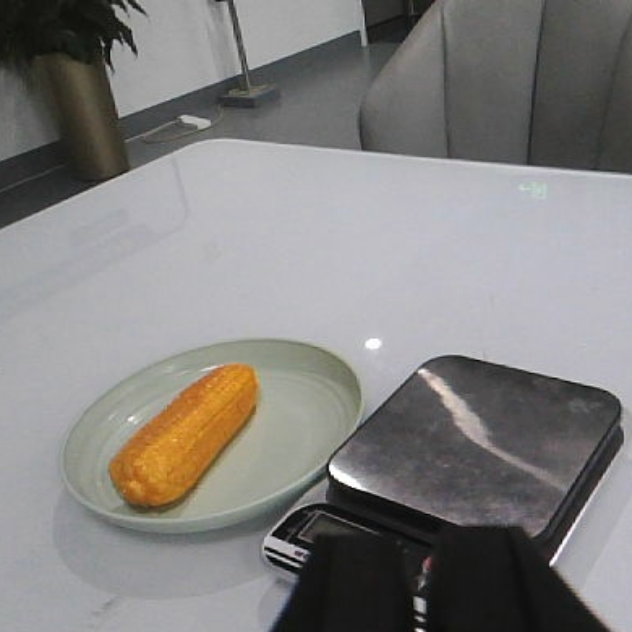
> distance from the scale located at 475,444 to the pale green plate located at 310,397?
They're about 155 millimeters apart.
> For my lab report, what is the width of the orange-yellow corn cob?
It measures about 43 millimeters.
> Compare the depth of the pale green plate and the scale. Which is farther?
The pale green plate, I'd say.
